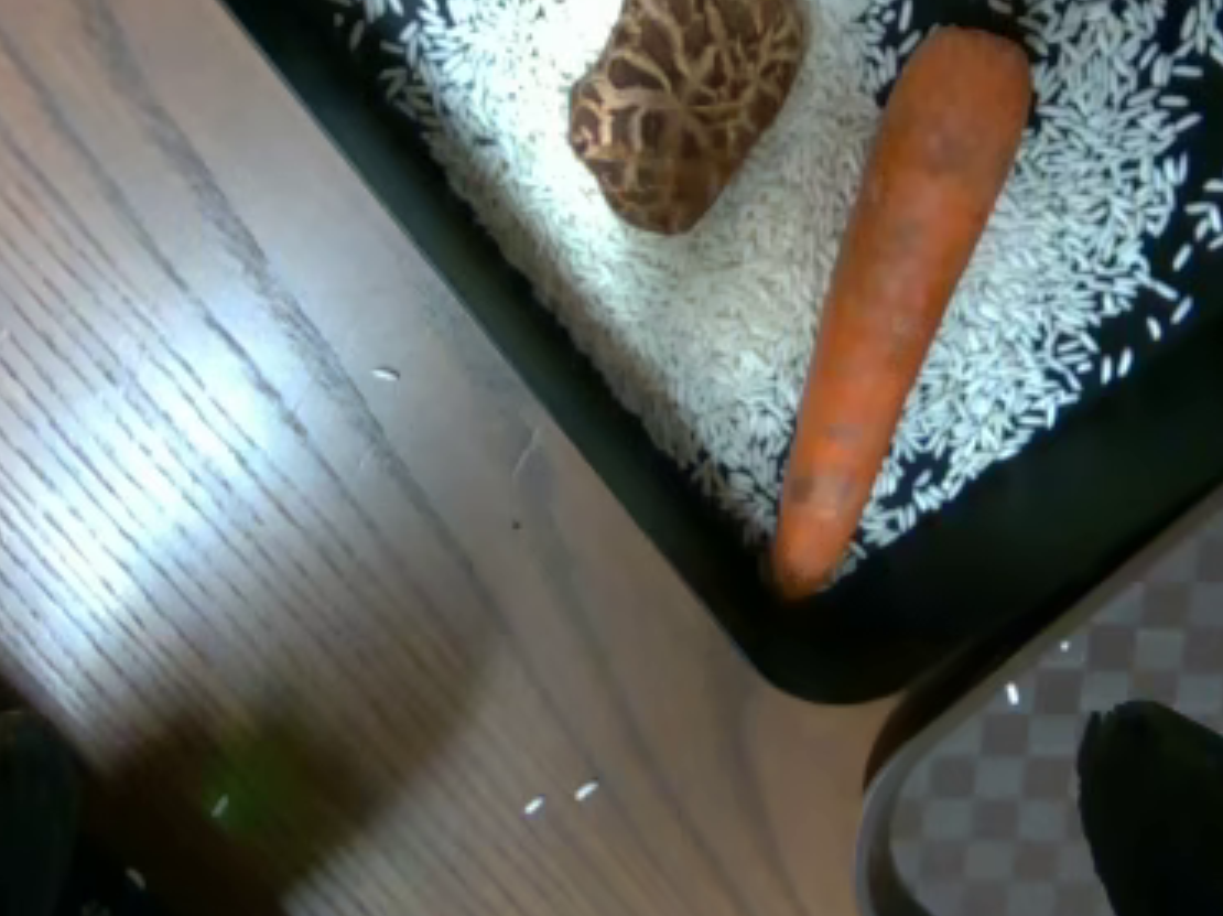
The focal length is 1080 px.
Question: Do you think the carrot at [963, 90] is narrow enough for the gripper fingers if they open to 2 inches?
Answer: Yep

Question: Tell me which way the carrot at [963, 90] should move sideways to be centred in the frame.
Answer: left

